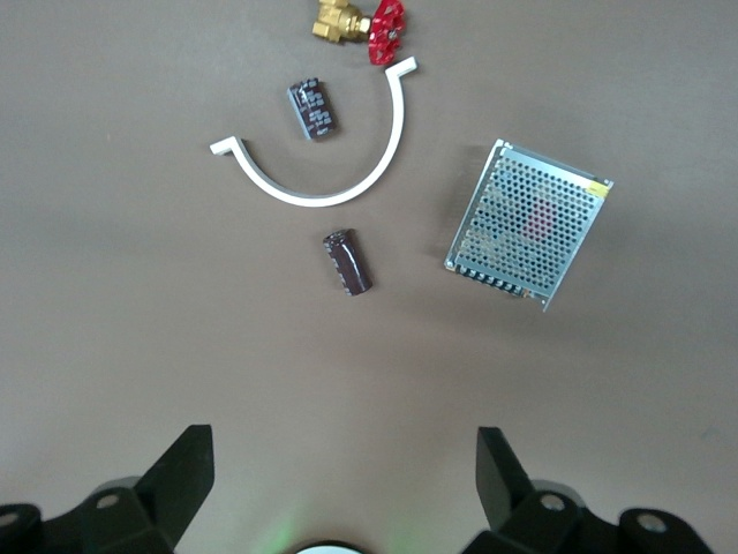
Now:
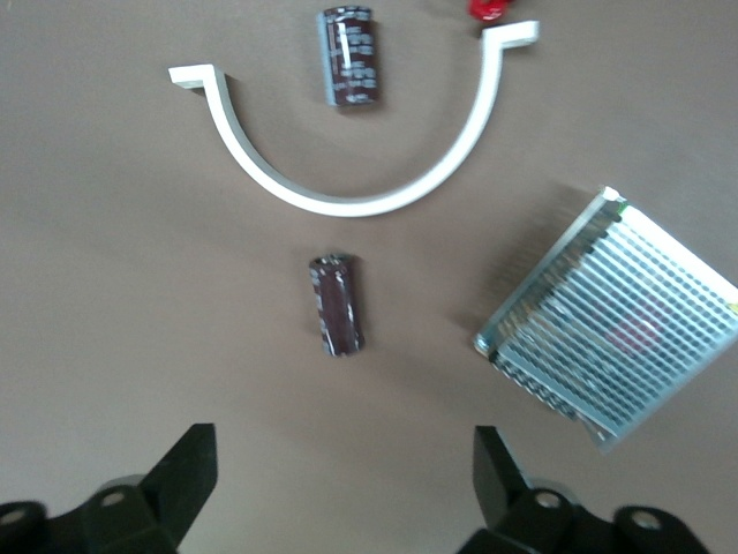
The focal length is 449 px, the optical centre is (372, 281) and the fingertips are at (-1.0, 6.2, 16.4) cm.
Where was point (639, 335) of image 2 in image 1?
[541, 227]
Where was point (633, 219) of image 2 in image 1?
[512, 155]
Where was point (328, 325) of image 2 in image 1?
[344, 276]
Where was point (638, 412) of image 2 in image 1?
[558, 277]
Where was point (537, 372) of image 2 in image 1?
[490, 270]
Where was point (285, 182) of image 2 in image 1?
[294, 194]
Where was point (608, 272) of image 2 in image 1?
[508, 193]
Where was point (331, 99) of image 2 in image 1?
[308, 136]
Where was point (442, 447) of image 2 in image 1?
[442, 343]
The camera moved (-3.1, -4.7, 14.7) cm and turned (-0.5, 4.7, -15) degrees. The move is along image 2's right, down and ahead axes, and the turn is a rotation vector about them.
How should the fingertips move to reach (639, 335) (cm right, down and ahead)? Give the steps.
Same point in image 1: (541, 227)
Lens distortion: small
Without the rotation = (541, 227) rotated by (0.5, -4.7, 15) degrees = (509, 264)
Shift in x = 509 - 639 = -130 px
Pixels from centre = 509 - 372 = 137 px
Depth = (focal length * move right - pixels from centre * move ahead) / shift = (449 * (-3.1) - 137 * 14.7) / (-130) = (-1391.9 - 2013.9) / (-130) = -3405.8 / (-130) = 26.2 cm
Right of the camera ≈ 15.8 cm
Down from the camera ≈ 3.2 cm
From the fingertips = (right, down, depth) - fingertips = (15.8, 3.2, 26.2) - (-1.0, 6.2, 16.4) = (16.8, -3.0, 9.8) cm
Is that point where the fingertips would close? no
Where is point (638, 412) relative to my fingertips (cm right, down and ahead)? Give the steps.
Same point in image 1: (558, 277)
Lens distortion: small
Without the rotation = (558, 277) rotated by (0.5, -4.7, 15) degrees = (512, 315)
Shift in x = 512 - 638 = -126 px
Pixels from centre = 512 - 372 = 140 px
Depth = (focal length * move right - pixels from centre * move ahead) / shift = (449 * (-3.1) - 140 * 14.7) / (-126) = (-1391.9 - 2058) / (-126) = -3449.9 / (-126) = 27.4 cm
Right of the camera ≈ 16.4 cm
Down from the camera ≈ 8.1 cm
From the fingertips = (right, down, depth) - fingertips = (16.4, 8.1, 27.4) - (-1.0, 6.2, 16.4) = (17.4, 1.9, 11.0) cm
Is that point where the fingertips would close? no
